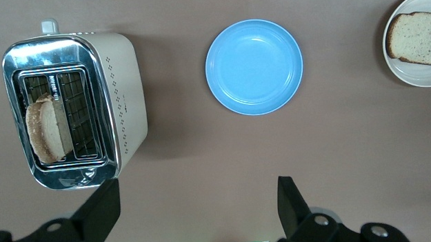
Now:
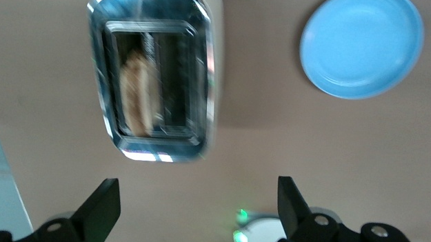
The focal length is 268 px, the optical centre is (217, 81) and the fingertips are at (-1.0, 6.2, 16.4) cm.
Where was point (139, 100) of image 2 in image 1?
[42, 128]
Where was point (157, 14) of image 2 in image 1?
[55, 59]
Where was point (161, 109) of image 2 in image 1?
[71, 137]
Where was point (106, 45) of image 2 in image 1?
[19, 89]
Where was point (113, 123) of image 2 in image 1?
[31, 157]
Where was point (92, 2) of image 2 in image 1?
[5, 56]
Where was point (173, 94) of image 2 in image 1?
[83, 124]
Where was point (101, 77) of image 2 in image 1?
[16, 118]
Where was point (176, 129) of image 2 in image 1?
[88, 155]
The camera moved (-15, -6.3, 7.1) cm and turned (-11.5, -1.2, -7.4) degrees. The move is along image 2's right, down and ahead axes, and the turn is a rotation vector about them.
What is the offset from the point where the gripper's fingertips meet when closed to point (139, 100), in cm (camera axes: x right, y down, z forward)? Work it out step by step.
Same point in image 1: (42, 128)
Lens distortion: small
With the camera's turn undone = (42, 128) rotated by (11.5, 1.2, 7.4) degrees = (50, 52)
Parallax in x = 50 − 139 = -89 px
Pixels from centre = 50 − 217 = -167 px
Depth = (focal length × move right − pixels from centre × move ahead) ÷ parallax = (268 × (-15) − (-167) × 7.1) ÷ (-89) = (-4020 − (-1185.7)) ÷ (-89) = -2834.3 ÷ (-89) = 31.8 cm
Right of the camera = (x − centre x) × depth ÷ focal length = (139 − 217) × 31.8 ÷ 268 = -9.3 cm
Down from the camera = (y − centre y) × depth ÷ focal length = (100 − 81) × 31.8 ÷ 268 = 2.3 cm
Offset = (right, down, depth) − fingertips = (-9.3, 2.3, 31.8) − (-1.0, 6.2, 16.4) = (-8.3, -3.9, 15.4) cm
Between the fingers? no
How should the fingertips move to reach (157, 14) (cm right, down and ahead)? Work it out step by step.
Same point in image 1: (55, 59)
Lens distortion: small
With the camera's turn undone = (55, 59) rotated by (11.5, 1.2, 7.4) degrees = (63, -18)
Parallax in x = 63 − 157 = -94 px
Pixels from centre = 63 − 217 = -154 px
Depth = (focal length × move right − pixels from centre × move ahead) ÷ parallax = (268 × (-15) − (-154) × 7.1) ÷ (-94) = (-4020 − (-1093.4)) ÷ (-94) = -2926.6 ÷ (-94) = 31.1 cm
Right of the camera = (x − centre x) × depth ÷ focal length = (157 − 217) × 31.1 ÷ 268 = -7.0 cm
Down from the camera = (y − centre y) × depth ÷ focal length = (14 − 81) × 31.1 ÷ 268 = -7.8 cm
Offset = (right, down, depth) − fingertips = (-7.0, -7.8, 31.1) − (-1.0, 6.2, 16.4) = (-6.0, -14.0, 14.7) cm
Between the fingers? no
